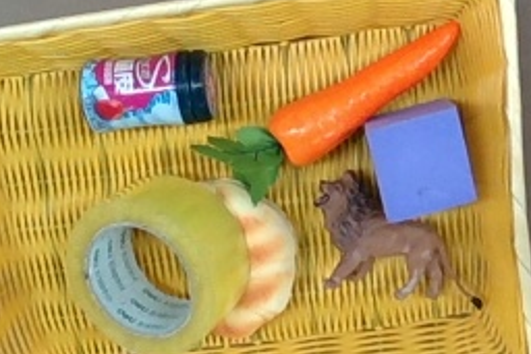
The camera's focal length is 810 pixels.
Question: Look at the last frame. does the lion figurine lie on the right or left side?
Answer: right

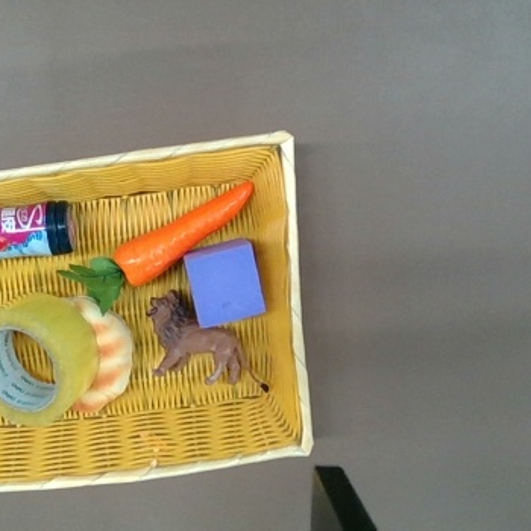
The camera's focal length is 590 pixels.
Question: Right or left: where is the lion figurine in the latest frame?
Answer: left

